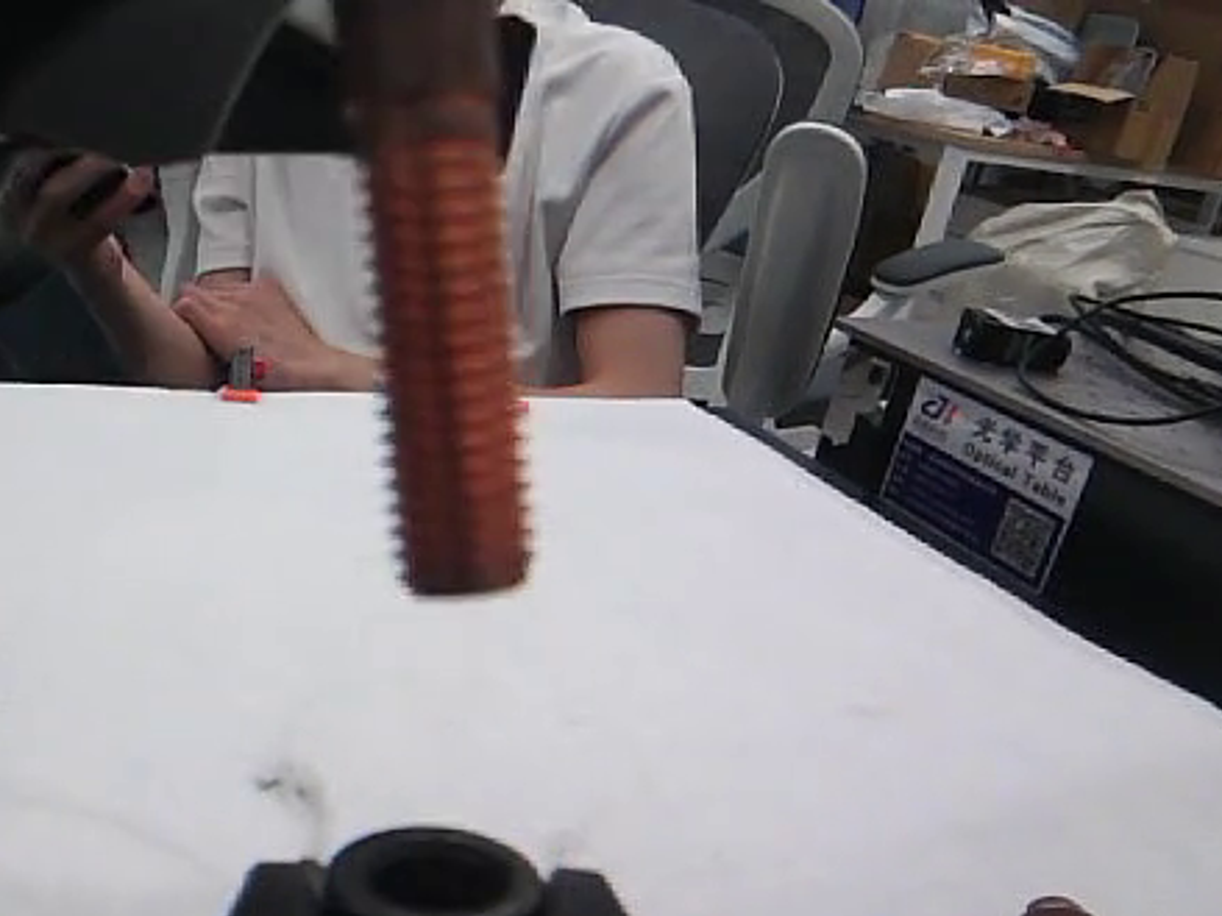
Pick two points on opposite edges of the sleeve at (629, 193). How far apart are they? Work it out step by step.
Real size ≈ 17.6 cm
Edge pixels: (629, 65), (629, 304)
Size in pixels = 304 − 65 = 239 px
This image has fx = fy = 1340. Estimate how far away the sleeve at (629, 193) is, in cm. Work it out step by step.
Distance from the camera = focal length × real size / size in pixels = 1340 × 17.6 / 239 = 98.7 cm
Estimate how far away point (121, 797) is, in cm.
35.0
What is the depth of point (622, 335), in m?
1.01
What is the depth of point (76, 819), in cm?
33.9
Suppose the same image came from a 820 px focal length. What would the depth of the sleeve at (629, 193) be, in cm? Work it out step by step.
Distance from the camera = focal length × real size / size in pixels = 820 × 17.6 / 239 = 60.4 cm
